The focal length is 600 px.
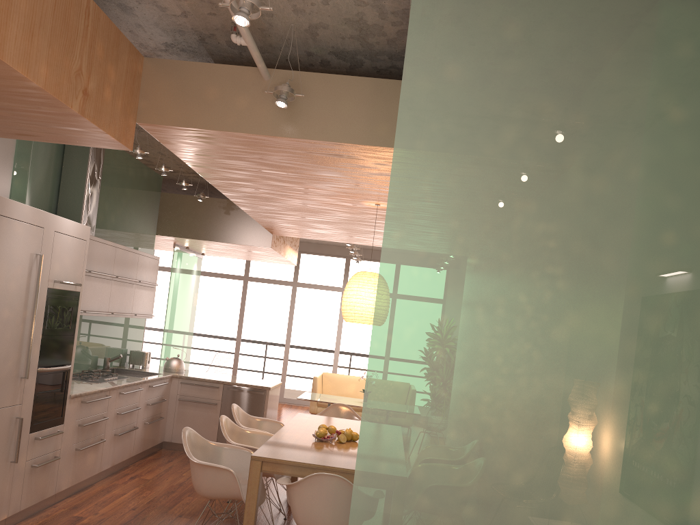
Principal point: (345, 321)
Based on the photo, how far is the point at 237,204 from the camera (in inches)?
234

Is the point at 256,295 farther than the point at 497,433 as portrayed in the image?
Yes

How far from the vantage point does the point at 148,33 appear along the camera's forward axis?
3.78 meters

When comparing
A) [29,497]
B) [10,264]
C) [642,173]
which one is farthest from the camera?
[29,497]

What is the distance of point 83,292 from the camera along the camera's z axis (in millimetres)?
5574

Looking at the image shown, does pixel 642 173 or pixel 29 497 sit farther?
pixel 29 497

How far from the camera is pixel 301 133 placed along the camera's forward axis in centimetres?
356

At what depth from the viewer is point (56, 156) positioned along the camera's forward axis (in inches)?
218

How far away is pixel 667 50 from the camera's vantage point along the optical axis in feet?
7.86

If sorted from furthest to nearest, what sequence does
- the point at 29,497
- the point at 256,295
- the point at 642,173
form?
the point at 256,295 > the point at 29,497 > the point at 642,173

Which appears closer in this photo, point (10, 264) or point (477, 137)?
point (477, 137)

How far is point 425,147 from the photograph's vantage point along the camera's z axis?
2.46m

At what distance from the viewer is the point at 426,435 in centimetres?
244

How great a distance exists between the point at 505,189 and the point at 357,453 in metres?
1.23

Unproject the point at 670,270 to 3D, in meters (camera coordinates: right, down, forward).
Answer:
(1.28, -0.20, 2.38)

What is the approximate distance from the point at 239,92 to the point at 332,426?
2.70 meters

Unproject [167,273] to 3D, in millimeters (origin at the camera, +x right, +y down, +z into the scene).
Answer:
(-3686, -981, 12510)

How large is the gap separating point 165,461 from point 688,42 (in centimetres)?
606

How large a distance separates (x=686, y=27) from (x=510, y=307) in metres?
1.31

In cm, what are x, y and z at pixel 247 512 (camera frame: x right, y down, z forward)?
(-64, 125, 395)

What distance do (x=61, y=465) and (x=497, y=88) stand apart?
438 cm

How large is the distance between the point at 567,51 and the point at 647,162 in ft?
1.80

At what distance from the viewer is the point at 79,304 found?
4.90 m
